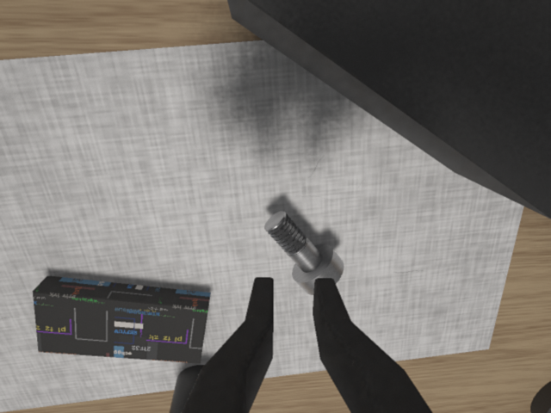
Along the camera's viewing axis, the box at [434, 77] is 13 cm out.
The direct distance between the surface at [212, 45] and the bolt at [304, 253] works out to 15 cm.
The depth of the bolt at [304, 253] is 23 cm.
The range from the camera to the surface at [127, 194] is 23 cm.
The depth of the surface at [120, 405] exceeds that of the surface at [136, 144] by 9 cm.
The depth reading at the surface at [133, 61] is 20 cm.
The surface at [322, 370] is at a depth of 32 cm.
